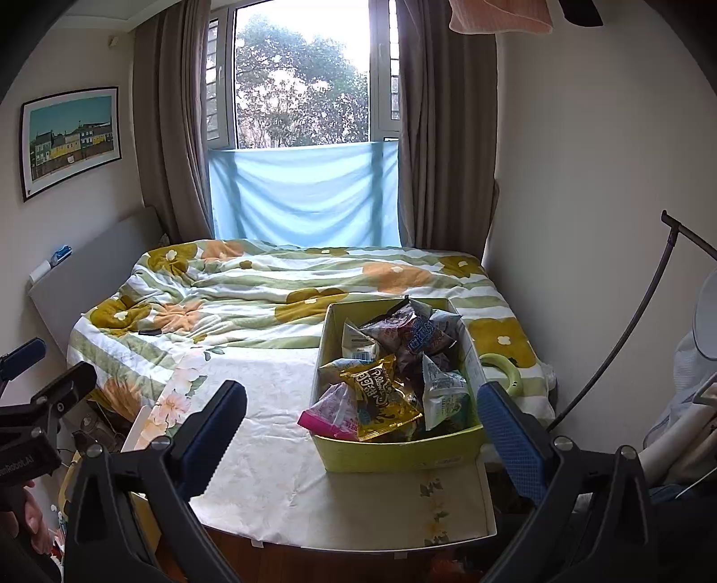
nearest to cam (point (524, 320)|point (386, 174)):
point (524, 320)
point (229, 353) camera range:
0.622 m
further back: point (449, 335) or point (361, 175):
point (361, 175)
